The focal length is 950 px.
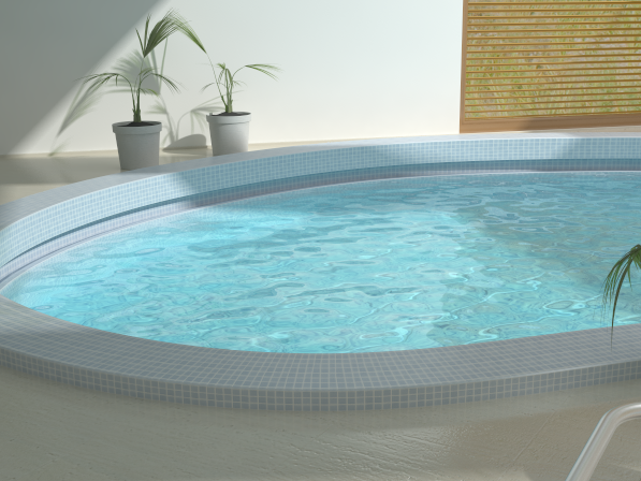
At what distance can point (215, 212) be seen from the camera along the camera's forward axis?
7.61 meters

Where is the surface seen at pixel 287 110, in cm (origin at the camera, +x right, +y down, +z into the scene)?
(-32, -127, 931)

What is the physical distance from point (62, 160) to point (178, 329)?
416 centimetres

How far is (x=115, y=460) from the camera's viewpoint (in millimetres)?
2932

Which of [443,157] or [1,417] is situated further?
[443,157]

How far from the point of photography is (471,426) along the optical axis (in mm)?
3125

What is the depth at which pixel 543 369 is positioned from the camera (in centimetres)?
339

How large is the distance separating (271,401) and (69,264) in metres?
3.23

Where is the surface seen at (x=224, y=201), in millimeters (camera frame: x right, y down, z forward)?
(-800, -326, 8016)

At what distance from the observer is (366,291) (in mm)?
5482

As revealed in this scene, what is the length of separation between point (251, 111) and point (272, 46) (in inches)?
25.1

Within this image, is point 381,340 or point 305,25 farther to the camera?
point 305,25

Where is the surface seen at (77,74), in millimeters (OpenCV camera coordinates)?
(-2204, -1504, 8759)

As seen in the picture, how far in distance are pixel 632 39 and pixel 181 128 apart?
32.3 feet

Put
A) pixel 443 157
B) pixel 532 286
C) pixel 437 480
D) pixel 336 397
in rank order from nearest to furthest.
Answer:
pixel 437 480 < pixel 336 397 < pixel 532 286 < pixel 443 157

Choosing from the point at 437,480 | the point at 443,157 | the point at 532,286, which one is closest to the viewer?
the point at 437,480

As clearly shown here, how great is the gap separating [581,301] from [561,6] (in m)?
12.3

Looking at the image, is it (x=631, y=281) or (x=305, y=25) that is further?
(x=305, y=25)

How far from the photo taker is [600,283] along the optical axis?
219 inches

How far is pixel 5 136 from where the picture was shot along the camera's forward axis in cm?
873

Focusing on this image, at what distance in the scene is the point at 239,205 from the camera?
7.84 metres

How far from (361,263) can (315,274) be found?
1.23 ft

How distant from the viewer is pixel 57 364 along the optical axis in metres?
3.53
